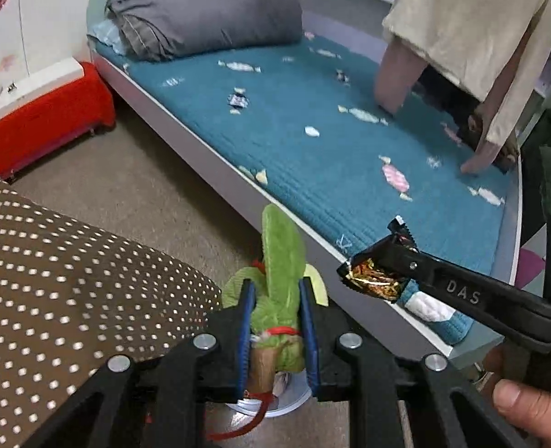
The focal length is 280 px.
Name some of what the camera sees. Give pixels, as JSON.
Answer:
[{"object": "green plush toy", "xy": [278, 271]}, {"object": "dotted tabletop", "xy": [21, 276]}]

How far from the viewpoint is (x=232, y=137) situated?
66.5 centimetres

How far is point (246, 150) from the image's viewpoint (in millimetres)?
639

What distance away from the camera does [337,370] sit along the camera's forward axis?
68 mm

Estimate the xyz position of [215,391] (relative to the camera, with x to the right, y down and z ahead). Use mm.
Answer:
(-16, 44, 63)

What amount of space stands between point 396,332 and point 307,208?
318mm

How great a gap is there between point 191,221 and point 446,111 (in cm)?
121.6

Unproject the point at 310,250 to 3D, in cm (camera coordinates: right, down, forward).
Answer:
(7.2, 5.5, 58.0)

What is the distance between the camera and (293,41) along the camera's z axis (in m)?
1.232

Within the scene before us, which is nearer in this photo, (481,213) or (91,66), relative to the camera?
(481,213)

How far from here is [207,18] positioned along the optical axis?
2.884 ft

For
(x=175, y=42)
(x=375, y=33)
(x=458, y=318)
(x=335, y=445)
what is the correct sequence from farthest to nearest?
(x=375, y=33) → (x=175, y=42) → (x=335, y=445) → (x=458, y=318)

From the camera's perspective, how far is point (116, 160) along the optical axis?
1.120 metres

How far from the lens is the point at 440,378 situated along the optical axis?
5.6 centimetres

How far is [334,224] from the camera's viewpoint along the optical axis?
543 mm

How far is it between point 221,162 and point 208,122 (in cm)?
13.1

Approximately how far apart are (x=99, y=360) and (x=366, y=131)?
844 millimetres

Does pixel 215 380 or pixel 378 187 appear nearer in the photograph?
pixel 215 380
